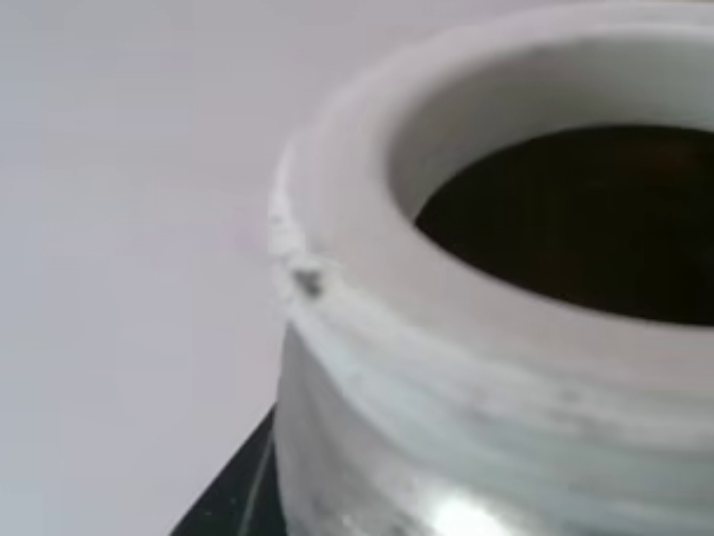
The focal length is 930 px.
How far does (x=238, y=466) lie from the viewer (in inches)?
2.84

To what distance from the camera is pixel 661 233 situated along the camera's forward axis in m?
0.070

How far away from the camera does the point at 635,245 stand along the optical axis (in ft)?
0.232

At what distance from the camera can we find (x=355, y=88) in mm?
62

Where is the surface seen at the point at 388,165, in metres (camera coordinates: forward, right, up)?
(0.058, 0.002, 0.006)

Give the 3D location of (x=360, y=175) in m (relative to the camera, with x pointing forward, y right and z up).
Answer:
(0.056, 0.000, 0.006)

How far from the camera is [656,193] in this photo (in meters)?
0.066

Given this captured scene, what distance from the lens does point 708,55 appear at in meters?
0.060

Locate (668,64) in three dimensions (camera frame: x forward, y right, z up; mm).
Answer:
(61, 21, 14)

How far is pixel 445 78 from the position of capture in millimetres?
61

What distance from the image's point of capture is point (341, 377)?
0.053 meters

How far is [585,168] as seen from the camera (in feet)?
0.212
